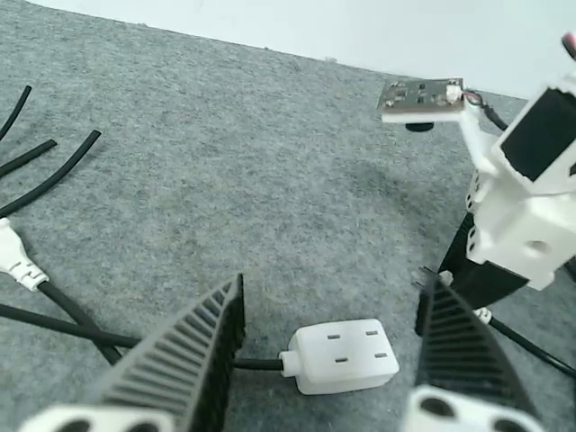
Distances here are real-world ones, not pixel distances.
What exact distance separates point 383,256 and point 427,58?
29.7 centimetres

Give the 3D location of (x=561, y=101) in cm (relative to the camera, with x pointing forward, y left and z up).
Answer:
(17.0, -11.5, 4.8)

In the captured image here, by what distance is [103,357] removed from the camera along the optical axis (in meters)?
0.181

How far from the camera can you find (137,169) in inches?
10.40

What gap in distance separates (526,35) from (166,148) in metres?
0.425

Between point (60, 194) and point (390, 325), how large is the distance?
20.4 centimetres

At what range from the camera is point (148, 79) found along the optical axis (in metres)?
0.336

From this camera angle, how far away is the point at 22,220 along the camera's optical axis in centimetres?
21.6

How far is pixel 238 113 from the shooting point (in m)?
0.339

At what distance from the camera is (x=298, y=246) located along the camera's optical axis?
258mm

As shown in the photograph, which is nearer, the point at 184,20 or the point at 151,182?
the point at 151,182

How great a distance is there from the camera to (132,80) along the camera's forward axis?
0.329 meters

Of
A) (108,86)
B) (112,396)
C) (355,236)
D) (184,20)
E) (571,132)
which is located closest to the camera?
(112,396)

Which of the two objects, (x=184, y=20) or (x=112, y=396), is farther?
(x=184, y=20)

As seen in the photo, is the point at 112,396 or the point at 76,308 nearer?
the point at 112,396

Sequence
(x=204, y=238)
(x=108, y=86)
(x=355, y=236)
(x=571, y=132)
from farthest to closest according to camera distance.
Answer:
1. (x=108, y=86)
2. (x=355, y=236)
3. (x=204, y=238)
4. (x=571, y=132)

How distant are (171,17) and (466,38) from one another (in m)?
0.316

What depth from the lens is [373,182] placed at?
0.326 metres

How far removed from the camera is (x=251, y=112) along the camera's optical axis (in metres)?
0.346

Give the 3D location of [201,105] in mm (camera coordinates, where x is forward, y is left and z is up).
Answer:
(332, 69, 90)

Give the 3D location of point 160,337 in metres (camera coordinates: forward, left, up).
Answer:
(0.094, 0.029, -0.028)

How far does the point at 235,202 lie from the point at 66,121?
0.128 metres

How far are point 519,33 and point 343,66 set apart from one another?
20.2 cm
